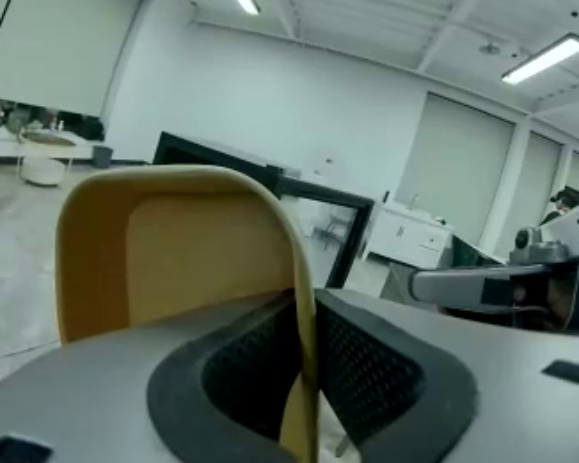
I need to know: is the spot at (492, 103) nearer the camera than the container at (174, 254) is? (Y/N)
N.
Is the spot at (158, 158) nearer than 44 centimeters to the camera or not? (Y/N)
N.
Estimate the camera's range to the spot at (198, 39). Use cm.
357.5 centimeters.
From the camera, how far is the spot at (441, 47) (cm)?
224.0 centimeters.
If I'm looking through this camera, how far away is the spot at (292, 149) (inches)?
145.2 inches.
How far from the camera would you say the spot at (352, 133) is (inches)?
136.8 inches.
